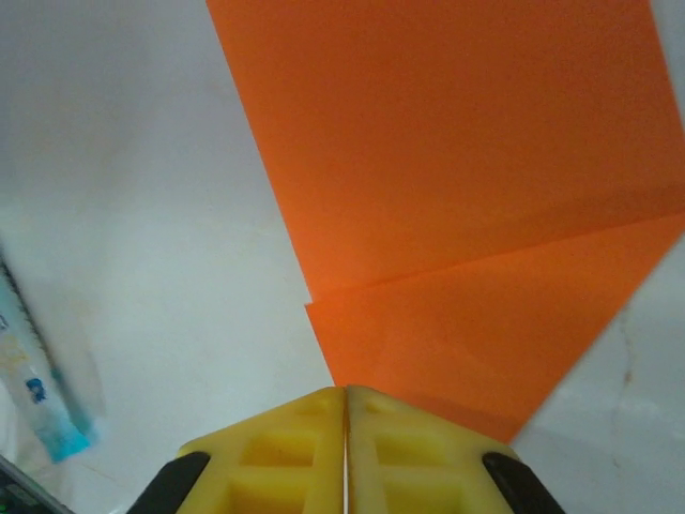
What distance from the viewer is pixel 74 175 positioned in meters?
0.207

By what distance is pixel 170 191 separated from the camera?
170 mm

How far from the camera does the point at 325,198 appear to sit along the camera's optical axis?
13.1 centimetres

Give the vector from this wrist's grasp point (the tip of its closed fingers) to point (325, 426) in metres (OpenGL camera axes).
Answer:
(-0.004, 0.005, 0.022)

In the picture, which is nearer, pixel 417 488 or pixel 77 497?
pixel 417 488

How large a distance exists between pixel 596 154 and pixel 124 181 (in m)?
0.179

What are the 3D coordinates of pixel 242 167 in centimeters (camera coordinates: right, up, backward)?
(-3.4, 3.1, -14.7)

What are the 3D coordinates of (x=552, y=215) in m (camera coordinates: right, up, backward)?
(0.050, 0.010, -0.098)

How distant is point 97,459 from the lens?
266 millimetres

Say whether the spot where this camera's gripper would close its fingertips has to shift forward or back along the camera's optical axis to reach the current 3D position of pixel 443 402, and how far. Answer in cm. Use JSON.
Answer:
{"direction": "forward", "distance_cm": 2.9}

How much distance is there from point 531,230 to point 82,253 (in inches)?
8.53

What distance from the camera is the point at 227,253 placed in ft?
0.525

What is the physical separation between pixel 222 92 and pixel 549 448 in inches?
5.83

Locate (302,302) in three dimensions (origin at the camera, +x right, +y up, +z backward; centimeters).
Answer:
(-1.3, -1.6, -14.5)

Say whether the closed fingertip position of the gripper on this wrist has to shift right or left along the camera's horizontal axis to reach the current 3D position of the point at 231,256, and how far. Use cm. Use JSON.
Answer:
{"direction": "left", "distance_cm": 4.2}

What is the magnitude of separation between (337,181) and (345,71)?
0.102 feet

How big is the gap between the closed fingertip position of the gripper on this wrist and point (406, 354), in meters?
0.037

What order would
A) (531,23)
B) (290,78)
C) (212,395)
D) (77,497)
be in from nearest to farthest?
(531,23) < (290,78) < (212,395) < (77,497)

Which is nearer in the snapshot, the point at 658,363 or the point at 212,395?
the point at 658,363

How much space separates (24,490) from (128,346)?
0.256 meters

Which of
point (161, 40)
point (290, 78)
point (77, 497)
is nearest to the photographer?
point (290, 78)

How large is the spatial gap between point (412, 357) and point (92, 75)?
0.179m

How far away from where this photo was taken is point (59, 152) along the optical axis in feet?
0.689

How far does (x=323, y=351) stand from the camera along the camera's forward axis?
0.471 feet

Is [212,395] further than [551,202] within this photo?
Yes

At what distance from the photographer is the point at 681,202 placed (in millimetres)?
85

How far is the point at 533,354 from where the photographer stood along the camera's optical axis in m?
0.107
